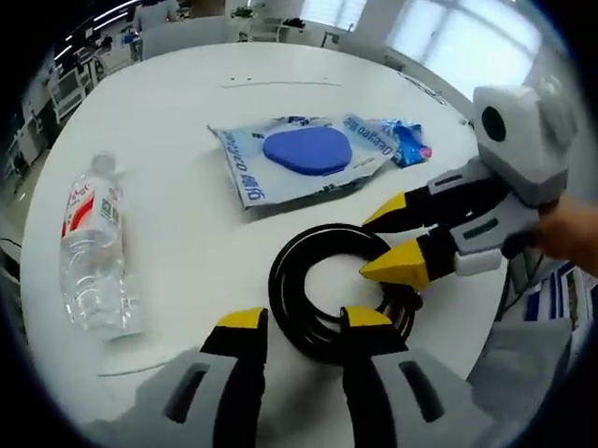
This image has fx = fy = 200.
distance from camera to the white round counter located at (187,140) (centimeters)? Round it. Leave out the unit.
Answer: 19
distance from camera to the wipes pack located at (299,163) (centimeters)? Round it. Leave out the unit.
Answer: 19
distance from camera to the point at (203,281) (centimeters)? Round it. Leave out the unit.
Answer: 12
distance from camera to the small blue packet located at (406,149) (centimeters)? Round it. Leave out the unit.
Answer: 28
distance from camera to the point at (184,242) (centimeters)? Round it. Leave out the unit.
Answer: 13
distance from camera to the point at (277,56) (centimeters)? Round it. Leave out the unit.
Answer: 46
